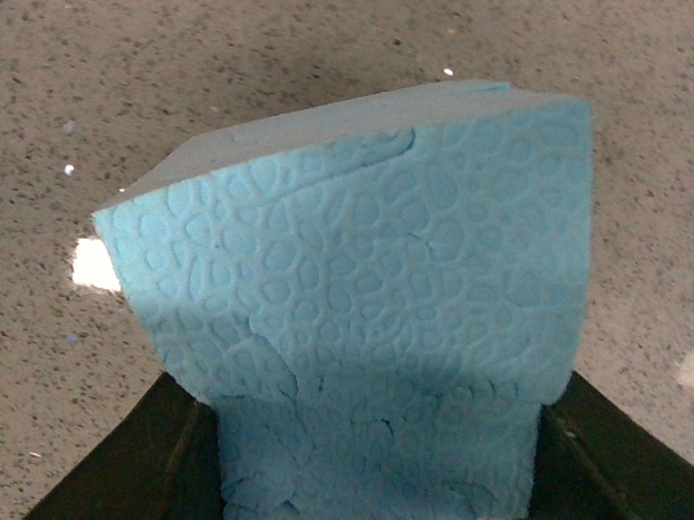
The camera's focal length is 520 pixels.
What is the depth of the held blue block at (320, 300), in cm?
6.8
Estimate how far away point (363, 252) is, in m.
0.07
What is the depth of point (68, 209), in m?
0.21
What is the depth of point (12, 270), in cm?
20.7
